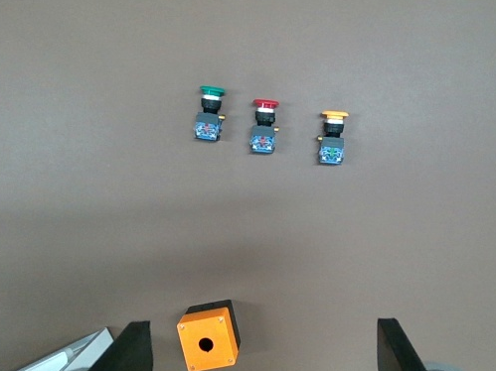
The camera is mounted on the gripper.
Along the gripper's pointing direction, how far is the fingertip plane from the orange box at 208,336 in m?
0.373

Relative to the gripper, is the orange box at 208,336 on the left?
Yep

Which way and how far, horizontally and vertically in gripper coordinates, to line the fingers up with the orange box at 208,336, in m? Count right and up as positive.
(-0.104, -0.203)

